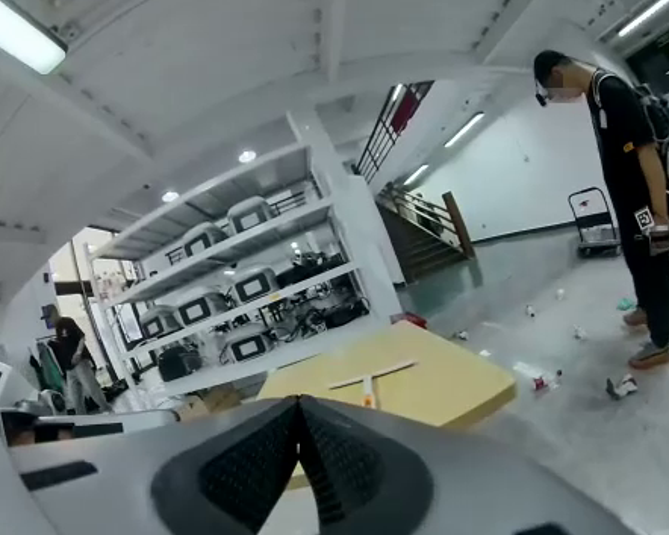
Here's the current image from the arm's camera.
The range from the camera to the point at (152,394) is 1.27 m.
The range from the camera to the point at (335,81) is 1.94 m.
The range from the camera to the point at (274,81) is 1.85 m.
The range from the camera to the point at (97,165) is 1.47 m.
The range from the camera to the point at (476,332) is 1.95 m.
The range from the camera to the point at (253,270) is 1.51 m.
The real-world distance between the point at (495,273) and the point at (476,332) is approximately 1.58 m.
